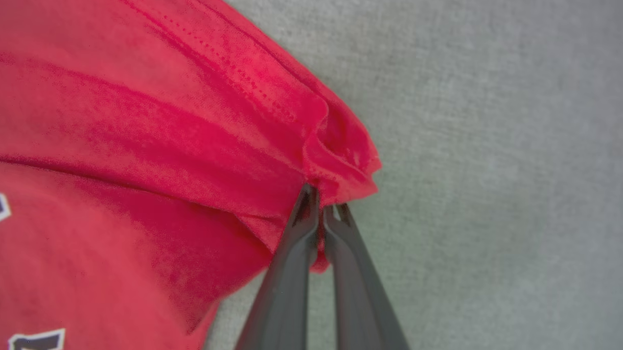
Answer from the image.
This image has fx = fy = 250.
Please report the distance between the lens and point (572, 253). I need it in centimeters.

Around 12.2 cm

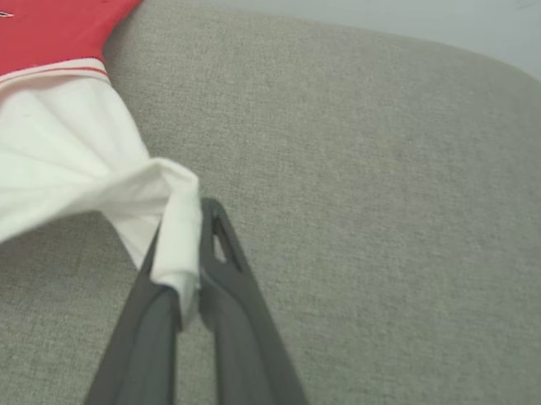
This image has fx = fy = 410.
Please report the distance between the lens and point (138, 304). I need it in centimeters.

Around 6.9 cm

